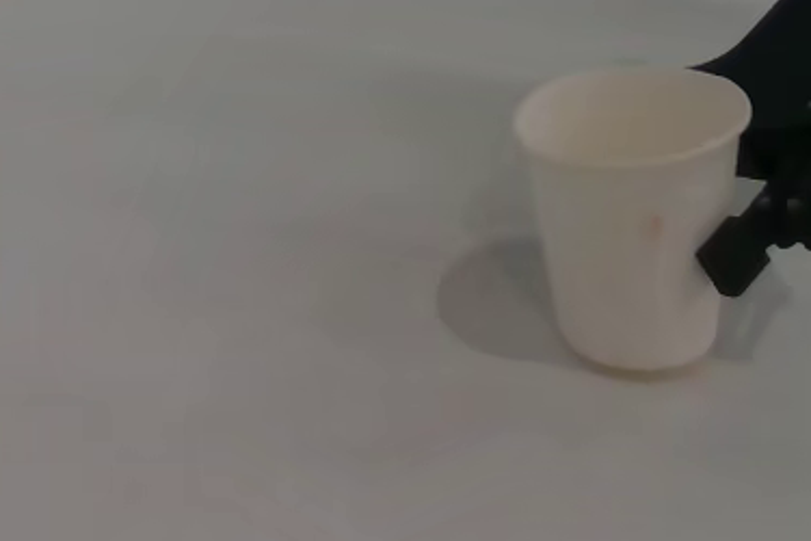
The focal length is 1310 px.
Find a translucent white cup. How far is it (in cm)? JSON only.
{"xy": [632, 148], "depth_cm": 42.5}
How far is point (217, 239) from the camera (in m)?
0.494
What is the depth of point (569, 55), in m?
0.638
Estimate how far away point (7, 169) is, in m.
0.532
